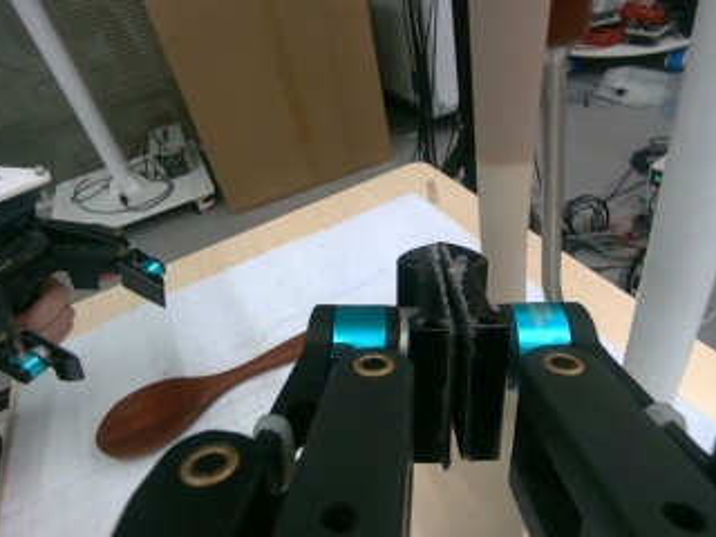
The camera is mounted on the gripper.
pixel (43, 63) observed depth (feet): 7.1
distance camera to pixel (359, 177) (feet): 6.9
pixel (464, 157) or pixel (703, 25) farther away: pixel (464, 157)
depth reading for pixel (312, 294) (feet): 1.8
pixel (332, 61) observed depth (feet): 6.0
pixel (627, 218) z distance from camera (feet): 5.0
